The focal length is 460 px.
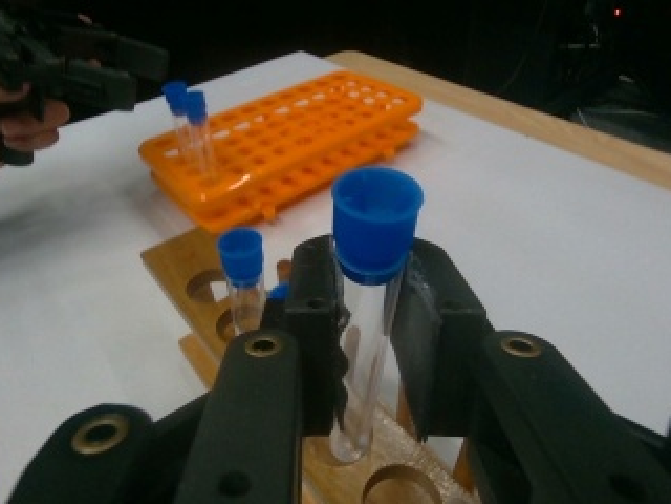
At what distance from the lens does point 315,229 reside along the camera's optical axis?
0.368 metres

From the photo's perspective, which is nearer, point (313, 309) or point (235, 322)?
point (313, 309)

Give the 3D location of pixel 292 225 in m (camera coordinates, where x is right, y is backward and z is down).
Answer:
(-0.036, -0.375, -0.022)

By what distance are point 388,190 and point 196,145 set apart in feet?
0.911

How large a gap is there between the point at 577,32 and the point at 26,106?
190.8 centimetres

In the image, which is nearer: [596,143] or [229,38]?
[596,143]

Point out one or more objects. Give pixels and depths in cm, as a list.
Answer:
- blue-capped tube (372, 284): 8.0 cm

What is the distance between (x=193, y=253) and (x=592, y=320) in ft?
0.787

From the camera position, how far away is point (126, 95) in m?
0.285

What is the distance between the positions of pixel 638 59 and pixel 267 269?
205.4 cm

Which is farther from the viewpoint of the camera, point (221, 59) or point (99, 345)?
point (221, 59)

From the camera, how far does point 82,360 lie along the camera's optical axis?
0.925 feet

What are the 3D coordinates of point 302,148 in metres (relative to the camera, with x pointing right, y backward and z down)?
(-0.027, -0.374, -0.085)

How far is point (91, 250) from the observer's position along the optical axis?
365 mm

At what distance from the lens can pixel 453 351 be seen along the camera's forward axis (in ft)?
0.250

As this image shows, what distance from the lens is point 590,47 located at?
5.563 feet

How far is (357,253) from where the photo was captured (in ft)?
0.247

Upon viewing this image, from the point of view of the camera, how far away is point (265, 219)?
38.1 cm
